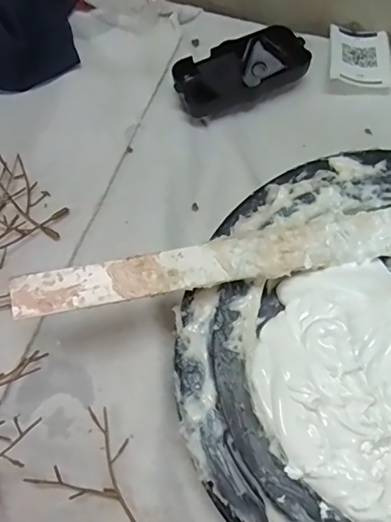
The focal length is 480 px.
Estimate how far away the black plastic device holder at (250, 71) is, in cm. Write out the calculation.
Edges: (179, 96), (304, 43)
Physical size ≈ 11.1 cm
Size in the image = sqrt((304 - 179)^2 + (96 - 43)^2) = 136 px
Depth = focal length * physical size / size in the image = 480 * 11.1 / 136 = 39.2 cm
